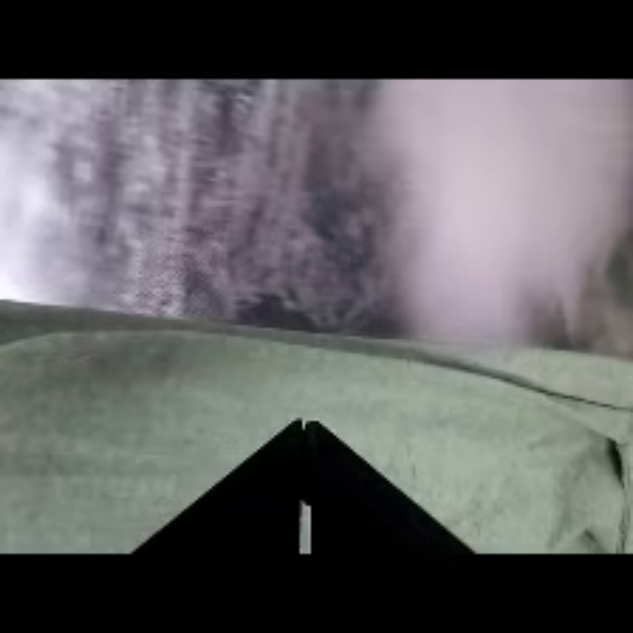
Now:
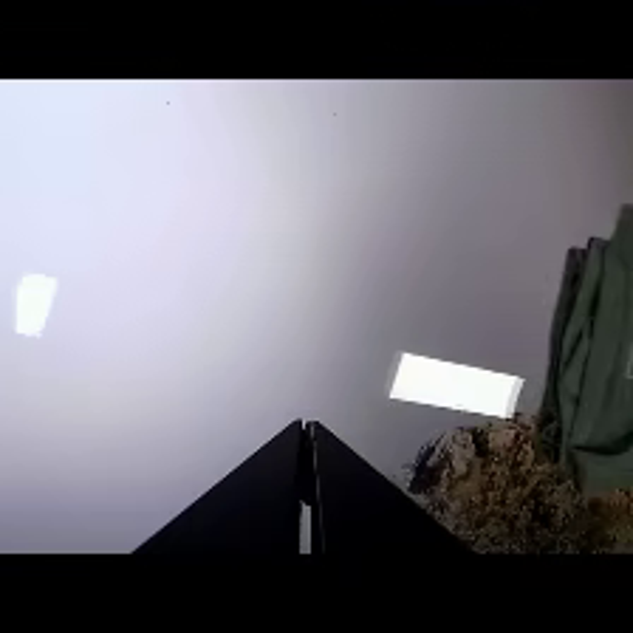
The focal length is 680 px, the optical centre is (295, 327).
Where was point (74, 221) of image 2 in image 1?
out of view
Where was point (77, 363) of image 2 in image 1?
out of view
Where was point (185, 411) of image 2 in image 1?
out of view
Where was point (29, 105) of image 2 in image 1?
out of view
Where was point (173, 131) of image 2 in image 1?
out of view
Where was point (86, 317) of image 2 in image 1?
out of view
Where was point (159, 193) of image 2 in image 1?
out of view
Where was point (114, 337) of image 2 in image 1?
out of view
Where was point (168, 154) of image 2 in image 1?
out of view
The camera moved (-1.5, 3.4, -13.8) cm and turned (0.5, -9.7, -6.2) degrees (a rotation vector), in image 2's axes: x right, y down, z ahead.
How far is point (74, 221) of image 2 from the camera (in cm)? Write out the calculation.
In image 1: out of view, so can't triangulate
Depth by eye ≈ 34.5 cm
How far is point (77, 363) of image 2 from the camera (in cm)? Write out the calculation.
In image 1: out of view, so can't triangulate
Depth by eye ≈ 36.4 cm
